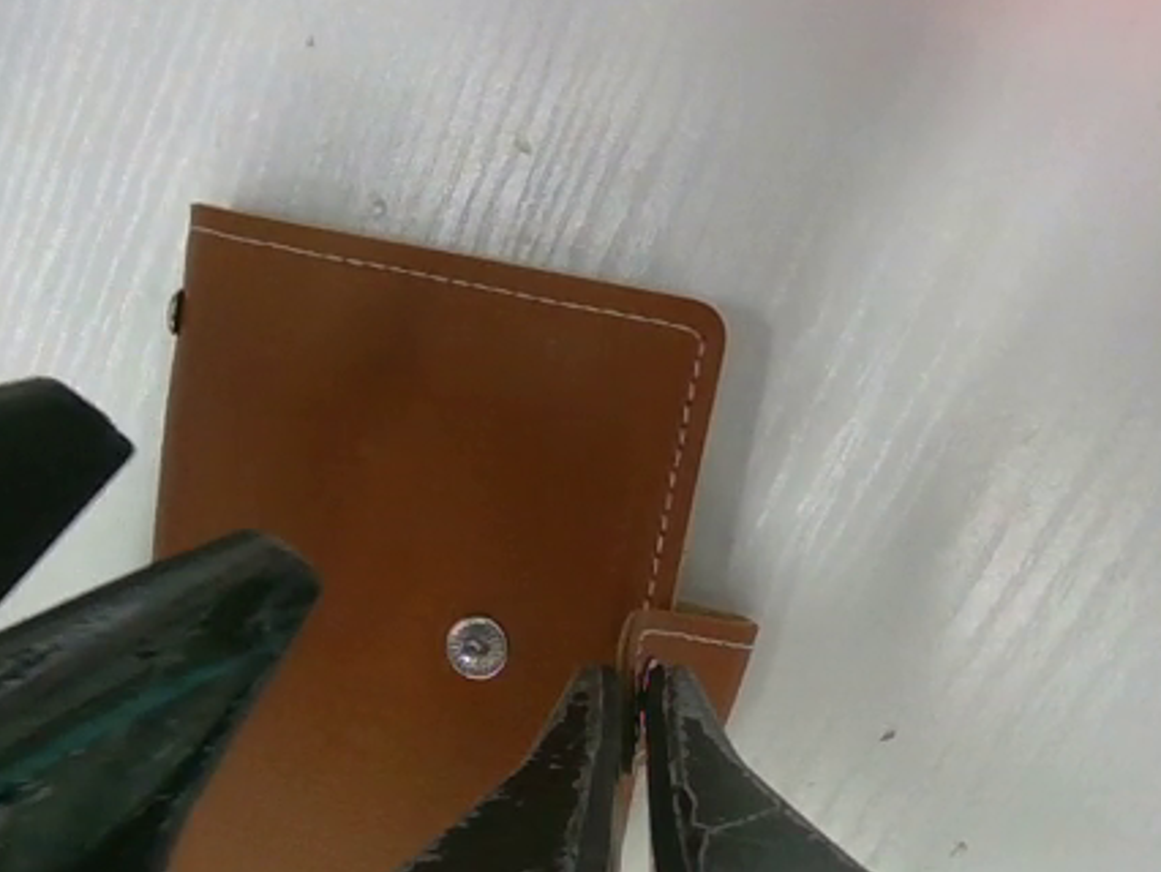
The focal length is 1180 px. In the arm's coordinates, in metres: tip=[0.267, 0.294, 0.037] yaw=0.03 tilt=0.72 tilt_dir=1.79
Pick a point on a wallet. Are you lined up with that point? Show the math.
Wallet: pixel (437, 407)
Spot straight below the gripper: (658, 643)
Error right in the image ≈ -0.032 m
Error up in the image ≈ 0.034 m
Image right, in the arm's axes = (cos(yaw), sin(yaw)) = (cos(0.03), sin(0.03)) = (1.000, 0.030)
Image up, in the arm's axes = (-sin(yaw), cos(yaw)) = (-0.030, 1.000)
Move = error right × image right + error up × image up = -0.032 × (1.000, 0.030) + 0.034 × (-0.030, 1.000) = (-0.033, 0.033) m
Goal = tip + move = (0.267, 0.294) + (-0.033, 0.033) = (0.234, 0.327) m
Length of the move = √((-0.033)² + 0.033²) = 0.047 m
Lined up (within 0.02 m)? 0.047 ≥ 0.02, so no
